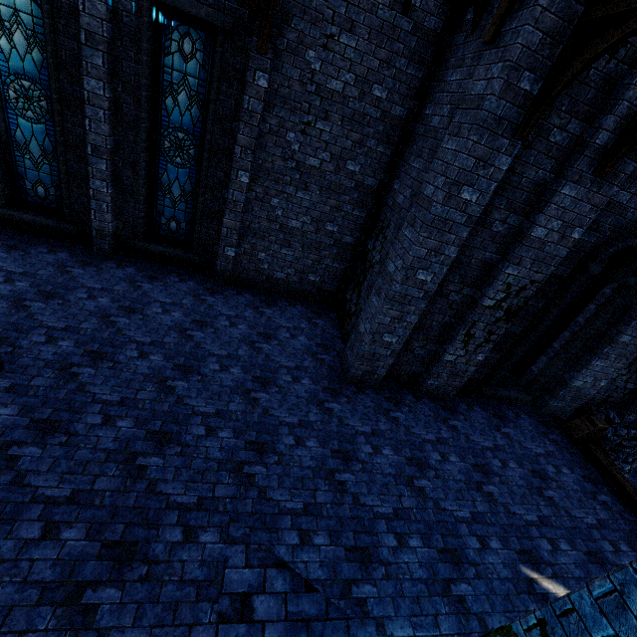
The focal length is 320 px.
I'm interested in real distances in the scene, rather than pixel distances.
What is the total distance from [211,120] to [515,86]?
5787mm

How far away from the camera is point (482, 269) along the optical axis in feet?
20.4

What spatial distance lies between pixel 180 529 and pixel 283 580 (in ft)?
4.66

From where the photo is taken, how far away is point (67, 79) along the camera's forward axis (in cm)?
643

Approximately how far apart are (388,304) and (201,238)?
17.8ft

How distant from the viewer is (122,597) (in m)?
3.35

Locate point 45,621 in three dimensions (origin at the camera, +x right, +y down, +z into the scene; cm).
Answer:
(-262, 291, 305)

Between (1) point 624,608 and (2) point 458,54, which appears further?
(2) point 458,54

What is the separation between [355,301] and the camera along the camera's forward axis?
843 cm

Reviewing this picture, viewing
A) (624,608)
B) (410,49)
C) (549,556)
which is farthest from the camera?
(410,49)

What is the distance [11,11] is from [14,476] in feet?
27.0

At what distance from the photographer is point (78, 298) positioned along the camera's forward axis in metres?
6.73

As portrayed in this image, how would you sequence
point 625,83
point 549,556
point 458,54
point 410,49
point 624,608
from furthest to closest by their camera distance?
1. point 410,49
2. point 458,54
3. point 549,556
4. point 625,83
5. point 624,608

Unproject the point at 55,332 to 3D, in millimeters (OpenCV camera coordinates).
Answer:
(-4808, 264, 5816)

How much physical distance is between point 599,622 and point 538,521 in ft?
15.1

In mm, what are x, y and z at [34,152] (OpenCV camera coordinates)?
(-6486, -3782, 7270)

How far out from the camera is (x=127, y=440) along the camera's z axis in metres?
4.67

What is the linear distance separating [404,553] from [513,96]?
660 cm

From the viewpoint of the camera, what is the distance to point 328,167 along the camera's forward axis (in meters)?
7.66

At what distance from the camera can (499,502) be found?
5.88 metres

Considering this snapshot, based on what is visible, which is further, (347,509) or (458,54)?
(458,54)

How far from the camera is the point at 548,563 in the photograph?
205 inches

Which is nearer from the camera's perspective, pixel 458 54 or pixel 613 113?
pixel 613 113
